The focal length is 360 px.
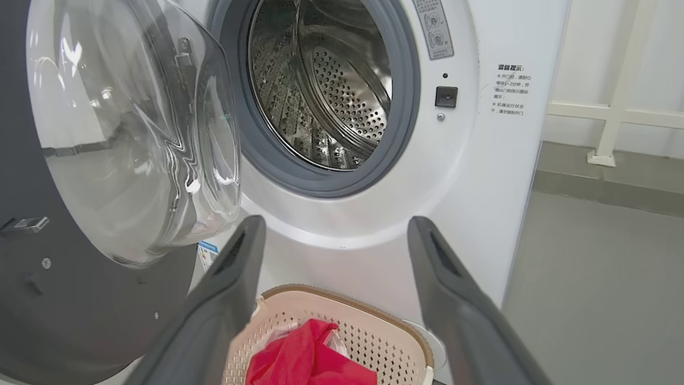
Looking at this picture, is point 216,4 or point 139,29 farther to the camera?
point 216,4

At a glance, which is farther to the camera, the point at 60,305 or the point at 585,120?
the point at 585,120

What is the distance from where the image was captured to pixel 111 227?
0.268m

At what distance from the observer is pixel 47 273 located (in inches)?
8.44

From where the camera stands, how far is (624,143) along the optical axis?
1.229m

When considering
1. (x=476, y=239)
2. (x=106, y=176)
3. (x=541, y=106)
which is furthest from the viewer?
(x=476, y=239)

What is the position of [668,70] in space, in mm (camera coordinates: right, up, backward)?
(963, 360, -1082)

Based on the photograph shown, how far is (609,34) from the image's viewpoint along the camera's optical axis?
1094 millimetres

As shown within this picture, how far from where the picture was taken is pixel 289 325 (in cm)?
63.0

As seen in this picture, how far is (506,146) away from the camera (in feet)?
1.227

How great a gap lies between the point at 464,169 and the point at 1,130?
0.391 meters

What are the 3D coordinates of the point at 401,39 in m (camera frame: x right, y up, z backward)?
(0.063, 0.165, -0.393)

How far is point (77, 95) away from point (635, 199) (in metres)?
1.317

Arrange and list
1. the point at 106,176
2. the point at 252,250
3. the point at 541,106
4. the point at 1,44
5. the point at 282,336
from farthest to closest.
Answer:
the point at 282,336
the point at 541,106
the point at 106,176
the point at 1,44
the point at 252,250

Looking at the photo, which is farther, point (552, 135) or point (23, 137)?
point (552, 135)

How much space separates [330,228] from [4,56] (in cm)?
43.8

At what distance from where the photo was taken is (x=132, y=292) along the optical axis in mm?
291

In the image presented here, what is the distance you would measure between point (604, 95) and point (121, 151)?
1359 mm

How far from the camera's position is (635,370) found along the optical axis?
0.617m

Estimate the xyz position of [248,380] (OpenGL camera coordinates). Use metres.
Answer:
(-0.140, -0.277, -0.517)

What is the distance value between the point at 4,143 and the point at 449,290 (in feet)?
0.812

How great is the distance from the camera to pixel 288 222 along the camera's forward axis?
61.0 centimetres

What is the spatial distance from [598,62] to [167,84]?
1.284 metres
